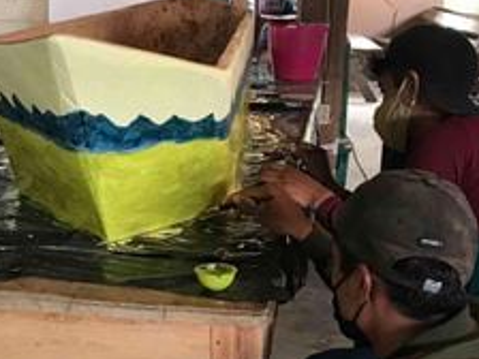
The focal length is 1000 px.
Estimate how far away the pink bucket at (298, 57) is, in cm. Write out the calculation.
Endpoints: (298, 21), (298, 86)
Real span ≈ 23.8 cm
Span in pixels = 86 - 21 = 65 px
Distance from the camera = focal length × real span / span in pixels = 1000 × 23.8 / 65 = 366.2 cm
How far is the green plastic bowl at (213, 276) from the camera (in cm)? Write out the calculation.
Endpoints: (193, 272), (237, 272)
Real span ≈ 6.5 cm
Span in pixels = 237 - 193 = 44 px
Distance from the camera = focal length × real span / span in pixels = 1000 × 6.5 / 44 = 147.7 cm
